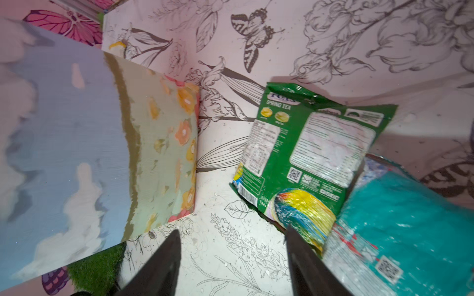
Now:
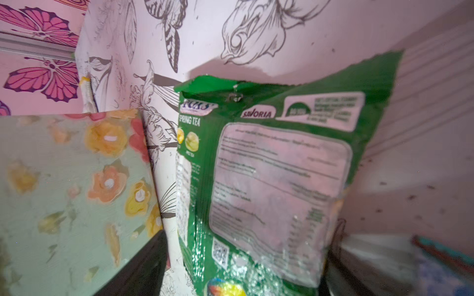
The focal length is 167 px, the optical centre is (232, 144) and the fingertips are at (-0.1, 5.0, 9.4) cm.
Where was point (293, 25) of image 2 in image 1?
[336, 74]
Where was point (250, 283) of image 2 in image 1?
[313, 187]
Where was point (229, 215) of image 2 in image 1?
[306, 155]
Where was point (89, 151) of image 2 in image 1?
[179, 106]
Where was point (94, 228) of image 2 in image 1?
[172, 159]
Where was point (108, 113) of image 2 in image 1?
[185, 83]
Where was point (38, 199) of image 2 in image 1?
[157, 126]
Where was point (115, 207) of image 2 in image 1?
[183, 150]
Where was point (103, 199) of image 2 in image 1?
[180, 141]
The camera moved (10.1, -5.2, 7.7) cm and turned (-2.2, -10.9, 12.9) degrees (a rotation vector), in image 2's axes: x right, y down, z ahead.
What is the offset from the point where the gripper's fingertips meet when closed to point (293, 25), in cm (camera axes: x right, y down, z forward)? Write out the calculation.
Match in image 1: (336, 74)
Lens distortion: small
Without the rotation = (336, 74) rotated by (2.2, 10.9, -12.9) degrees = (366, 26)
Shift in x = 366 - 293 = 73 px
Pixels from centre = 366 - 232 = 134 px
Depth = (focal length · move right - pixels from centre · move ahead) / shift = (167 · 10.1 - 134 · 7.7) / 73 = (1686.7 - 1031.8) / 73 = 654.9 / 73 = 9.0 cm
Right of the camera ≈ 3.3 cm
Down from the camera ≈ -6.0 cm
Offset = (right, down, depth) - fingertips = (3.3, -6.0, 9.0) - (-0.1, 5.0, 9.4) = (3.4, -11.0, -0.4) cm
Between the fingers? no
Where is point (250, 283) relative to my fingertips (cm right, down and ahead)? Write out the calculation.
Match in image 1: (313, 187)
Lens distortion: small
Without the rotation = (313, 187) rotated by (2.2, 10.9, -12.9) degrees = (364, 160)
Shift in y = 160 - 283 = -123 px
Pixels from centre = 160 - 144 = 16 px
Depth = (focal length · move down - pixels from centre · move ahead) / shift = (167 · (-5.2) - 16 · 7.7) / (-123) = (-868.4 - 123.2) / (-123) = -991.6 / (-123) = 8.1 cm
Right of the camera ≈ 0.9 cm
Down from the camera ≈ 6.3 cm
Offset = (right, down, depth) - fingertips = (0.9, 6.3, 8.1) - (-0.1, 5.0, 9.4) = (1.0, 1.3, -1.3) cm
Between the fingers? yes
